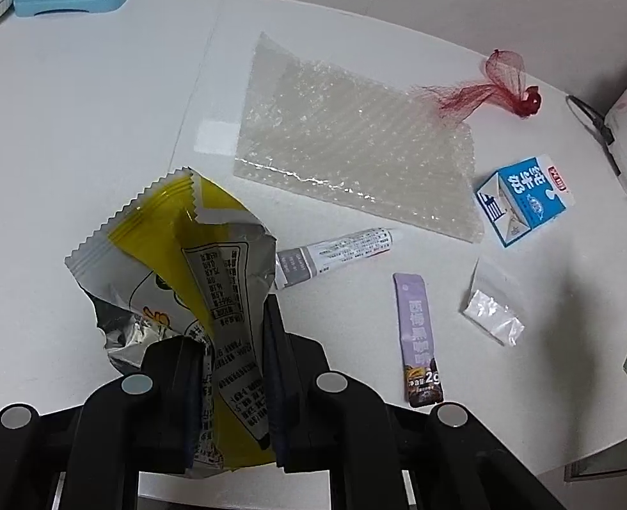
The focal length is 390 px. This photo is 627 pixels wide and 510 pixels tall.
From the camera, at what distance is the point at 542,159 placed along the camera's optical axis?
0.364 metres

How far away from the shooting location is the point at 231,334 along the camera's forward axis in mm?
101

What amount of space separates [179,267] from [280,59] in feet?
1.153

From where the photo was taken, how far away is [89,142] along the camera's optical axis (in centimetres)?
27.9

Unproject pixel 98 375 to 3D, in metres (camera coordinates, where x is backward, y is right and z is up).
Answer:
(-0.212, -0.130, -0.079)

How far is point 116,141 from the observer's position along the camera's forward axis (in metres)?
0.286

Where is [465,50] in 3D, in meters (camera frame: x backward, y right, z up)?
(-0.504, 0.243, 0.291)

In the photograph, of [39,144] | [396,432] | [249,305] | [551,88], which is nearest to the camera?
[396,432]

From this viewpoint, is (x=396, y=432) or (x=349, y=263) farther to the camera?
(x=349, y=263)

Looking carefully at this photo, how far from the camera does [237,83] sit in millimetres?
348

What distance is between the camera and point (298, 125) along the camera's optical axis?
0.343 meters

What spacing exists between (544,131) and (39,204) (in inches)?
23.81

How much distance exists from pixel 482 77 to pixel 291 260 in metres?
0.410

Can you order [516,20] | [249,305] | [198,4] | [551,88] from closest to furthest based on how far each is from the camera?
[249,305] < [198,4] < [516,20] < [551,88]

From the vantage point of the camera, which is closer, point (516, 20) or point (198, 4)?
point (198, 4)

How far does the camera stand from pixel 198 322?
96 millimetres

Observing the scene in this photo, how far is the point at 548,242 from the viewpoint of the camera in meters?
0.375

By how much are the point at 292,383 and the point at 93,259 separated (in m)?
0.059

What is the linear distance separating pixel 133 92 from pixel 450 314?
1.108ft

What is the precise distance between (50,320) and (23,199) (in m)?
0.104

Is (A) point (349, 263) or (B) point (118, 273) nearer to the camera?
(B) point (118, 273)

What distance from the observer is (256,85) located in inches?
13.87

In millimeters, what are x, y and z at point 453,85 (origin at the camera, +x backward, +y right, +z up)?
(-448, 188, 206)
